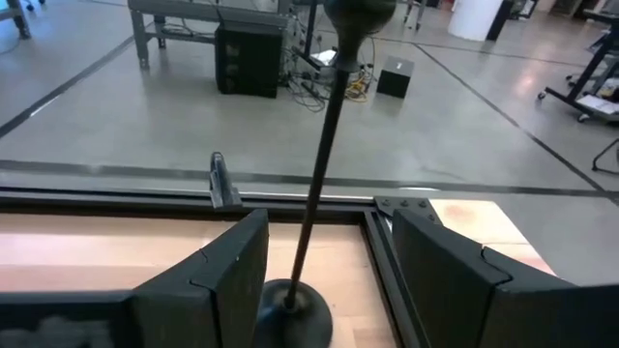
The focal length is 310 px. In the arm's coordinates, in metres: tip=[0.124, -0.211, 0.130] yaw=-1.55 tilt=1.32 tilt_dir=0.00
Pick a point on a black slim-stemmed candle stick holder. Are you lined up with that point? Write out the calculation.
Black slim-stemmed candle stick holder: pixel (314, 194)
Spot straight below the gripper: below the image
Error right in the image ≈ -0.005 m
Error up in the image ≈ 0.039 m
Image right, in the arm's axes = (cos(yaw), sin(yaw)) = (cos(-1.55), sin(-1.55)) = (0.021, -1.000)
Image up, in the arm's axes = (-sin(yaw), cos(yaw)) = (1.000, 0.021)
Move = error right × image right + error up × image up = -0.005 × (0.021, -1.000) + 0.039 × (1.000, 0.021) = (0.039, 0.006) m
New position = tip + move = (0.124, -0.211) + (0.039, 0.006) = (0.163, -0.205) m
Length of the move = √(0.039² + 0.006²) = 0.039 m
Lined up (within 0.02 m)? 0.039 ≥ 0.02, so no
